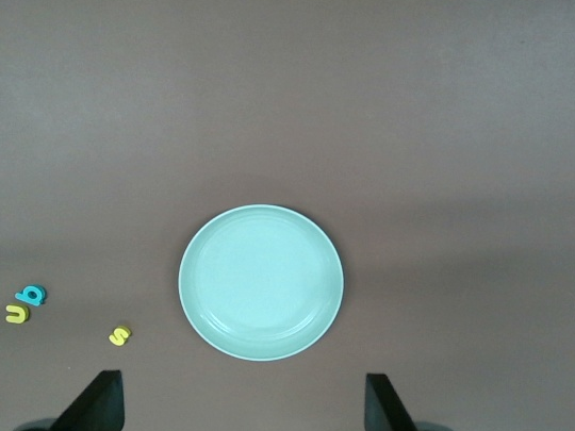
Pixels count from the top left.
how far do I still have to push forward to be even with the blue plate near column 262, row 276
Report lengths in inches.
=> Roughly 14 in.
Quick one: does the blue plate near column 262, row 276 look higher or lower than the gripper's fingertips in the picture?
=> Higher.
